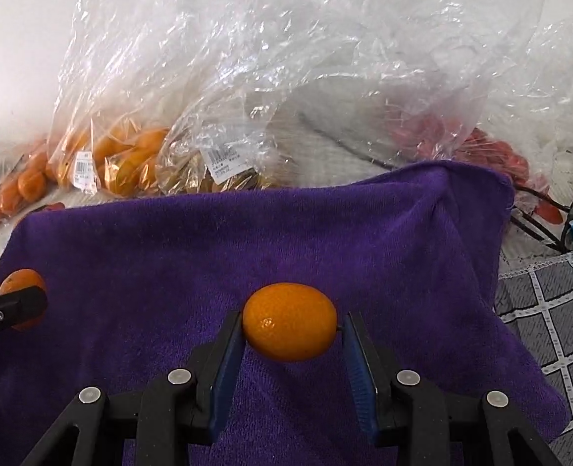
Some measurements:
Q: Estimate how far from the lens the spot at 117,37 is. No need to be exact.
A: About 195 mm.
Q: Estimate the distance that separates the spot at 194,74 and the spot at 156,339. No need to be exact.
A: About 203 mm.
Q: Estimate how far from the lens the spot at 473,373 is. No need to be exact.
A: About 103 mm.
